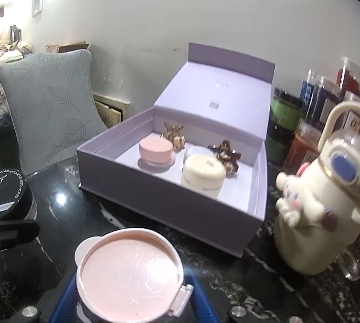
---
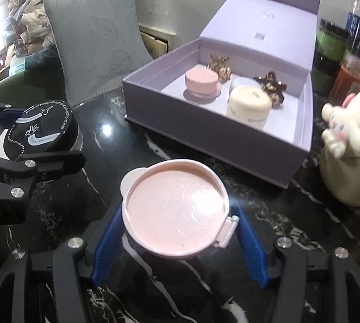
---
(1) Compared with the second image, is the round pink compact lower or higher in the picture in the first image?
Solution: lower
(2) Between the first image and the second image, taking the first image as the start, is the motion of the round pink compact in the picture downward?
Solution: no
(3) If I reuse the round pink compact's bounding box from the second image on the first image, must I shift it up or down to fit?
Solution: down
